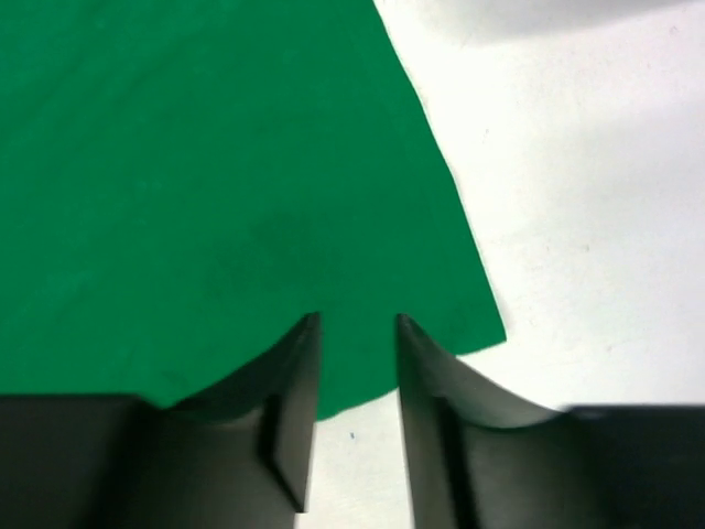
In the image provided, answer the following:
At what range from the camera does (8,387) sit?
0.263 metres

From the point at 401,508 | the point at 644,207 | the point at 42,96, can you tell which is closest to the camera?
the point at 42,96

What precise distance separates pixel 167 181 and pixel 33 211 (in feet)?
0.260

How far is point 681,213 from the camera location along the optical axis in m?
0.269

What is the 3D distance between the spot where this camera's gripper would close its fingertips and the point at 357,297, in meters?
0.119

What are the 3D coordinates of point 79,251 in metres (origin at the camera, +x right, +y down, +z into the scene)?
(-0.166, -0.012, 0.253)

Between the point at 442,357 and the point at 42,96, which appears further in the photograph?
the point at 42,96

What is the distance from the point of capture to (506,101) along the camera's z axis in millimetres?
250

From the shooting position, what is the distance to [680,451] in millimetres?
31

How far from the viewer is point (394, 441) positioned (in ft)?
0.950

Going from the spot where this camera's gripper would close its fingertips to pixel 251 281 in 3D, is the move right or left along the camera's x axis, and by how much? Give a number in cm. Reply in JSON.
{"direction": "left", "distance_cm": 6.5}

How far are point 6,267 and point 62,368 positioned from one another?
68mm

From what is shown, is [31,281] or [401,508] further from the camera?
[401,508]

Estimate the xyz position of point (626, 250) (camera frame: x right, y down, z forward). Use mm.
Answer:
(167, -13, 272)

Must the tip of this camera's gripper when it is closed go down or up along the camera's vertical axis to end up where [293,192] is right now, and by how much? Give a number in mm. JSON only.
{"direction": "up", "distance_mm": 64}

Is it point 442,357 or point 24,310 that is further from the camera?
point 24,310

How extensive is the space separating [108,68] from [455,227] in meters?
0.215

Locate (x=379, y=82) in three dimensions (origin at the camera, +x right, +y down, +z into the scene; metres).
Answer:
(0.010, -0.107, 0.244)

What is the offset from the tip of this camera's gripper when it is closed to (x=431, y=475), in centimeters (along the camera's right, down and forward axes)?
(1.3, 1.5, -8.0)

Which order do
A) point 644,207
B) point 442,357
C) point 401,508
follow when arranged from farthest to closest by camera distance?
1. point 401,508
2. point 644,207
3. point 442,357

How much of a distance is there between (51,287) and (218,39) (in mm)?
174

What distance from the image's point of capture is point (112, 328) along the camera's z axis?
0.861 feet

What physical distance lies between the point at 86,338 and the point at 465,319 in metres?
0.235

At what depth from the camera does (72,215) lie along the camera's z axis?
248mm

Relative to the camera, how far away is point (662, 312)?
0.281 meters

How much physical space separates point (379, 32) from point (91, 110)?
0.166 m

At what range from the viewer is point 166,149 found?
244mm
